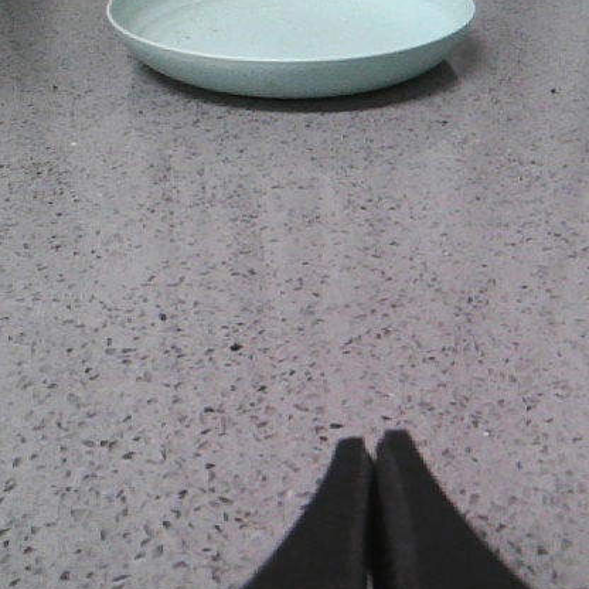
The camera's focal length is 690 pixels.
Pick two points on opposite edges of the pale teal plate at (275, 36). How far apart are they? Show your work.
True size ~ 16.9 cm
Opposite edges: (121, 36), (462, 36)
Size in the image = 462 - 121 = 341 px
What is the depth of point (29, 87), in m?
0.357
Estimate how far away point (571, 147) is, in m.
0.314
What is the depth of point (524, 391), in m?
0.192
